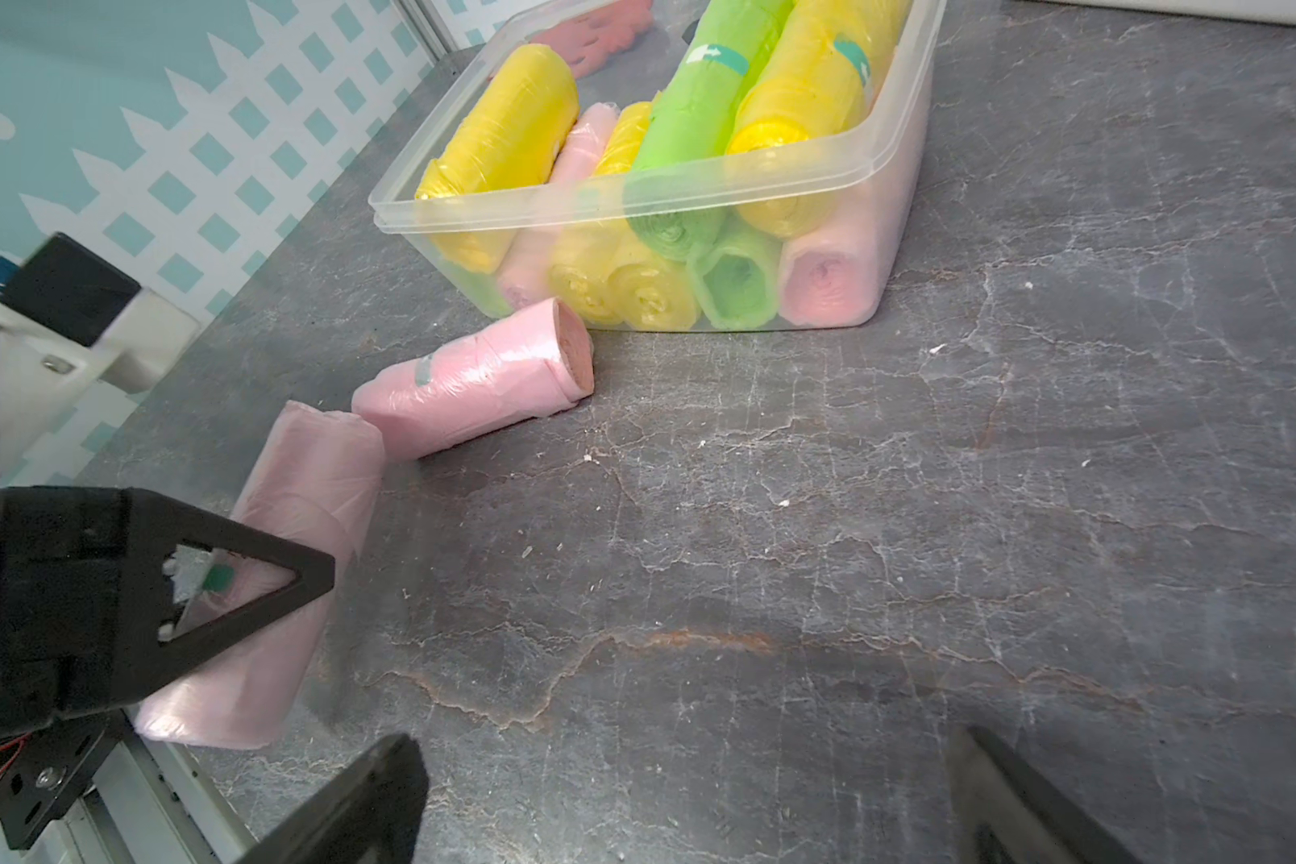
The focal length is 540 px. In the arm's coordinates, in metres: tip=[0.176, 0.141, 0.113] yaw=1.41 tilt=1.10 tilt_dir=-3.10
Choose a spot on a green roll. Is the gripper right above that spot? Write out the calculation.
Green roll: pixel (731, 267)
Going straight down, the gripper lands at: (799, 819)
Offset right in the image ≈ 0.002 m
Offset up in the image ≈ 0.202 m
Image right, in the arm's axes = (cos(yaw), sin(yaw)) = (cos(1.41), sin(1.41)) = (0.160, 0.987)
Image up, in the arm's axes = (-sin(yaw), cos(yaw)) = (-0.987, 0.160)
Move = offset right × image right + offset up × image up = 0.002 × (0.160, 0.987) + 0.202 × (-0.987, 0.160) = (-0.199, 0.034) m
Goal = tip + move = (0.176, 0.141) + (-0.199, 0.034) = (-0.023, 0.175) m
Distance to move = √((-0.199)² + 0.034²) = 0.202 m
Lined up (within 0.02 m)? 0.202 ≥ 0.02, so no
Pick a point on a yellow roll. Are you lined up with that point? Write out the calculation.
Yellow roll: pixel (500, 152)
Going straight down, the gripper lands at: (799, 819)
Offset right in the image ≈ -0.120 m
Offset up in the image ≈ 0.306 m
Image right, in the arm's axes = (cos(yaw), sin(yaw)) = (cos(1.41), sin(1.41)) = (0.160, 0.987)
Image up, in the arm's axes = (-sin(yaw), cos(yaw)) = (-0.987, 0.160)
Move = offset right × image right + offset up × image up = -0.120 × (0.160, 0.987) + 0.306 × (-0.987, 0.160) = (-0.321, -0.069) m
Goal = tip + move = (0.176, 0.141) + (-0.321, -0.069) = (-0.145, 0.072) m
Distance to move = √((-0.321)² + (-0.069)²) = 0.328 m
Lined up (within 0.02 m)? 0.328 ≥ 0.02, so no
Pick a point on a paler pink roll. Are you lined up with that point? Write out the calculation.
Paler pink roll: pixel (522, 273)
Going straight down, the gripper lands at: (799, 819)
Offset right in the image ≈ -0.119 m
Offset up in the image ≈ 0.248 m
Image right, in the arm's axes = (cos(yaw), sin(yaw)) = (cos(1.41), sin(1.41)) = (0.160, 0.987)
Image up, in the arm's axes = (-sin(yaw), cos(yaw)) = (-0.987, 0.160)
Move = offset right × image right + offset up × image up = -0.119 × (0.160, 0.987) + 0.248 × (-0.987, 0.160) = (-0.264, -0.078) m
Goal = tip + move = (0.176, 0.141) + (-0.264, -0.078) = (-0.088, 0.063) m
Distance to move = √((-0.264)² + (-0.078)²) = 0.275 m
Lined up (within 0.02 m)? 0.275 ≥ 0.02, so no
